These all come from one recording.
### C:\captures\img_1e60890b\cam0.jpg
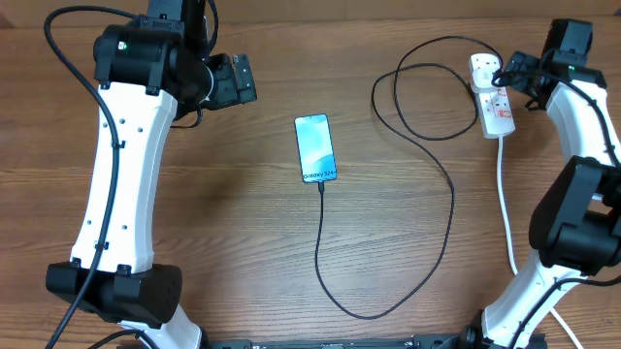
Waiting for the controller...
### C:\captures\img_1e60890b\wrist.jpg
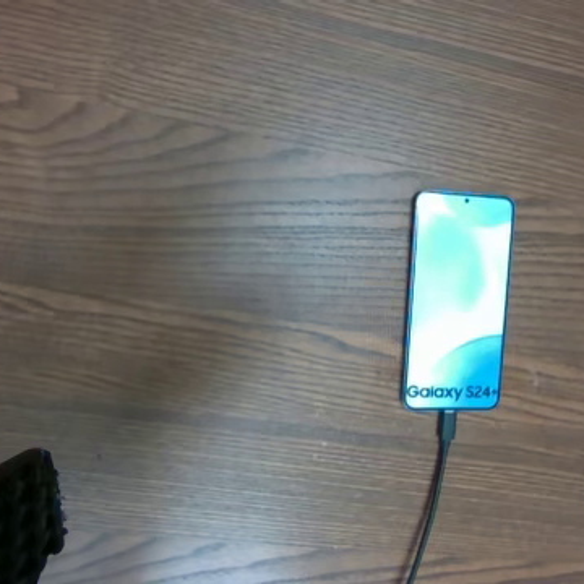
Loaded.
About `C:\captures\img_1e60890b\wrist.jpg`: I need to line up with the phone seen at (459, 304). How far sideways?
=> 10.5 centimeters to the right
